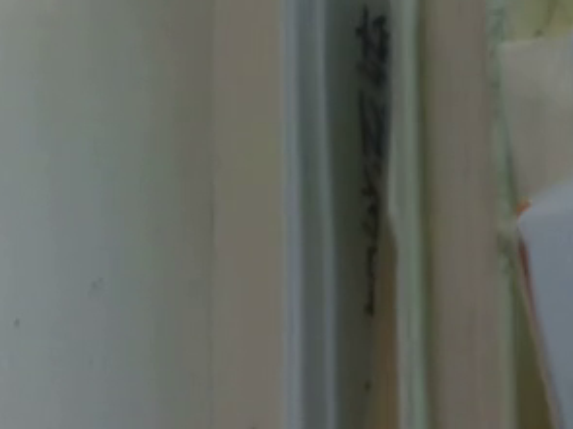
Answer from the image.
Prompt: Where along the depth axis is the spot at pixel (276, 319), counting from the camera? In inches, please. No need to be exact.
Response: 12 inches

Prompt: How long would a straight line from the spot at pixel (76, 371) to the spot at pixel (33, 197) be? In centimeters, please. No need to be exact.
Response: 4 centimeters

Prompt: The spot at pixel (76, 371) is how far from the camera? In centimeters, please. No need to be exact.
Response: 28 centimeters

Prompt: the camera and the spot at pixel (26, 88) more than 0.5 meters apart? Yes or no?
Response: No

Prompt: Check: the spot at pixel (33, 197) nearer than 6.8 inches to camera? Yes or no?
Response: No

